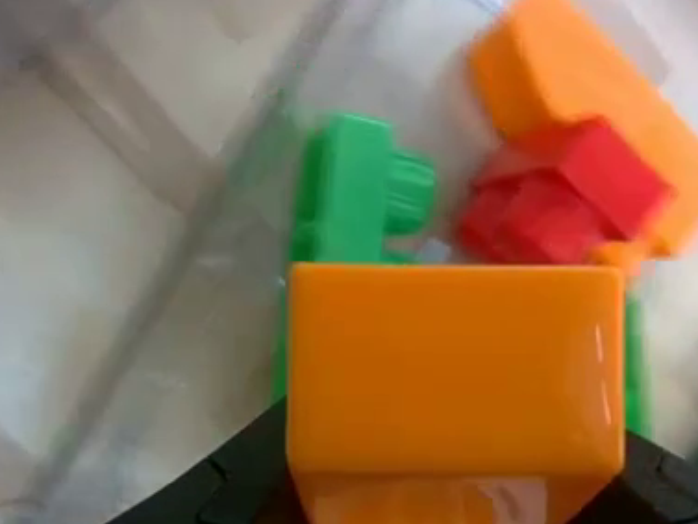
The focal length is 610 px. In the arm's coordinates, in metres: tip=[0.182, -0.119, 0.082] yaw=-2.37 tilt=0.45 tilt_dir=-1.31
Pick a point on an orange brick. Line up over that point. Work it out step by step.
Orange brick: at (450, 380)
Spot straight below the gripper: (336, 373)
Error right in the image ≈ -0.012 m, after correcting for the viewing angle (in raw pixels, the point is right of the landing spot)
Error up in the image ≈ 0.009 m
Image right, in the arm's axes = (cos(yaw), sin(yaw)) = (cos(-2.37), sin(-2.37)) = (-0.717, -0.697)
Image up, in the arm's axes = (-sin(yaw), cos(yaw)) = (0.697, -0.717)
Move = error right × image right + error up × image up = -0.012 × (-0.717, -0.697) + 0.009 × (0.697, -0.717) = (0.015, 0.002) m
Target = tip + move = (0.182, -0.119) + (0.015, 0.002) = (0.197, -0.117) m
Distance to move = √(0.015² + 0.002²) = 0.015 m
Lined up before moving (within 0.02 m)? 0.015 < 0.02, so yes
